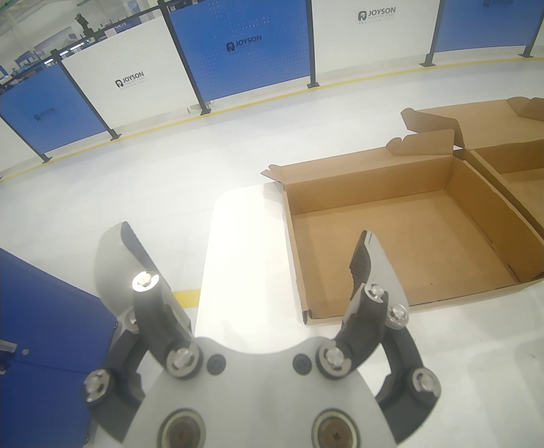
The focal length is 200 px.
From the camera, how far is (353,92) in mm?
2322

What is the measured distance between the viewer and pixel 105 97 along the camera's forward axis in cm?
258.6

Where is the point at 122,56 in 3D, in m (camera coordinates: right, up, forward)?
(-1.687, 2.007, 2.241)

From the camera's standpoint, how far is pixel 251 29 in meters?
2.126

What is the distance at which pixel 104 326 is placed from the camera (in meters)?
0.982

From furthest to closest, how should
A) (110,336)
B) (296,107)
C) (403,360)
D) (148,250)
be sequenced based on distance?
(296,107) > (148,250) > (110,336) > (403,360)

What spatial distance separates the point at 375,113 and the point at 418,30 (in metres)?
1.369

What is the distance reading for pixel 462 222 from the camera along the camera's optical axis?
0.326 m

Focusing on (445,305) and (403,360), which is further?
(445,305)

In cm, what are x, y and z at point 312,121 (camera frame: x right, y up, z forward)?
(50.5, 106.2, 207.6)

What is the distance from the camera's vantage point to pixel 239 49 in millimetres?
2278

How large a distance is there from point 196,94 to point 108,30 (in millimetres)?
1170

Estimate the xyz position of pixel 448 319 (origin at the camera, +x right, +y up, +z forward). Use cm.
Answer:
(24.1, -12.4, 24.9)

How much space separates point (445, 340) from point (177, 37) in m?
3.190

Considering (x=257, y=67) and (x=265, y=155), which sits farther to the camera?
(x=257, y=67)

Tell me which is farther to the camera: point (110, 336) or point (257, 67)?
point (257, 67)

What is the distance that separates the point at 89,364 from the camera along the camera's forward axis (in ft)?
2.869

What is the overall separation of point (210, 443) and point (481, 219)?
1.481ft

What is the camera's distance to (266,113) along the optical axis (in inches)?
95.25

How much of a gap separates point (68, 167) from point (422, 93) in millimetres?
4480

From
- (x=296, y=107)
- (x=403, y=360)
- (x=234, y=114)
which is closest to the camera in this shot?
(x=403, y=360)

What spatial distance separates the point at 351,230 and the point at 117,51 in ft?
10.936

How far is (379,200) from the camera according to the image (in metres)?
0.391
